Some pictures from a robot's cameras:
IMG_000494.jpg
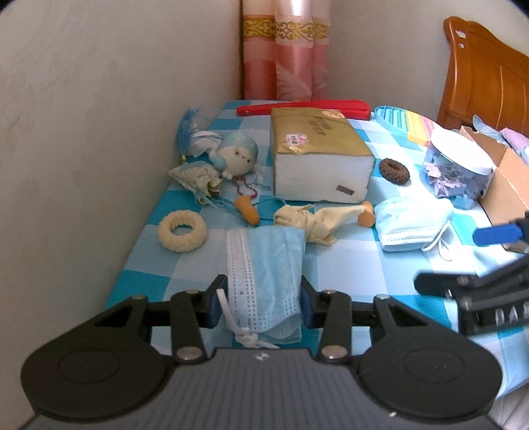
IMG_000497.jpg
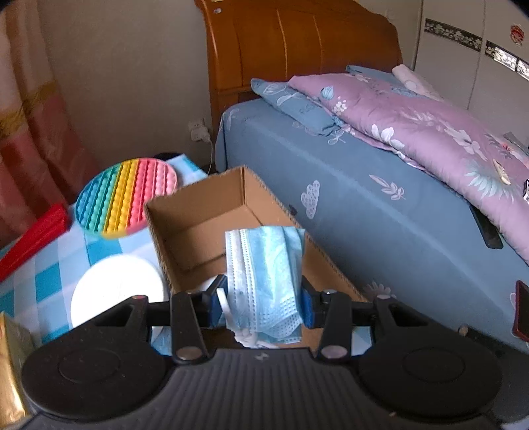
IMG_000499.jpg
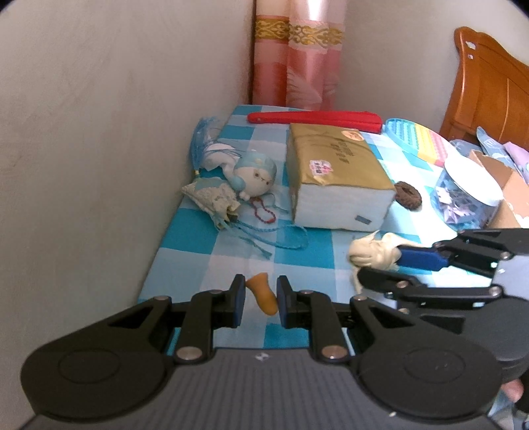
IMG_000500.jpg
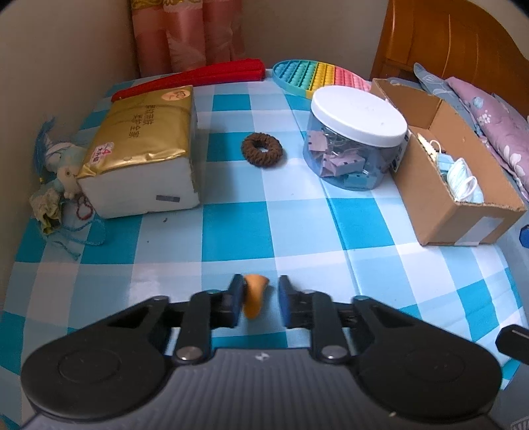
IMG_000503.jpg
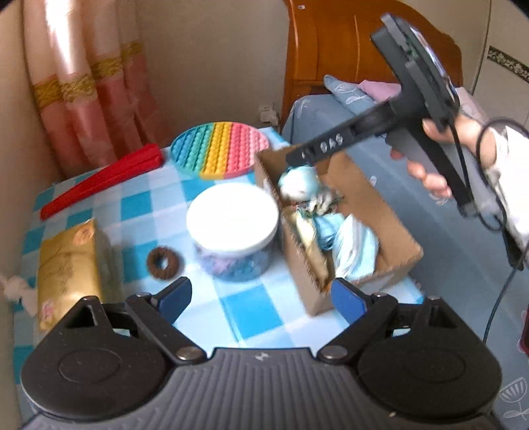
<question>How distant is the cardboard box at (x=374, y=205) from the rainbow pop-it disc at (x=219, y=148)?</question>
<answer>302 mm.</answer>
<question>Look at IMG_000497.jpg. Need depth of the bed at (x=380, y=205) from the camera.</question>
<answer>555 mm.</answer>
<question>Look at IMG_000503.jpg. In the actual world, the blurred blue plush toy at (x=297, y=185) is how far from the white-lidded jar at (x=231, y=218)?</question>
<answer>109 mm.</answer>
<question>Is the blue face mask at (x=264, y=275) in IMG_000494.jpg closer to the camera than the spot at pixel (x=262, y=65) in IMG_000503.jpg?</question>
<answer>Yes.</answer>
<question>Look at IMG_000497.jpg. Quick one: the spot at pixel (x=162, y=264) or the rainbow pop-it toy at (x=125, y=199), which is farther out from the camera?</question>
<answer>The rainbow pop-it toy at (x=125, y=199).</answer>
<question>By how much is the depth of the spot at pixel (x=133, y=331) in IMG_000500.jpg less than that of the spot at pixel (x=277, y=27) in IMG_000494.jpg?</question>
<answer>399 mm.</answer>
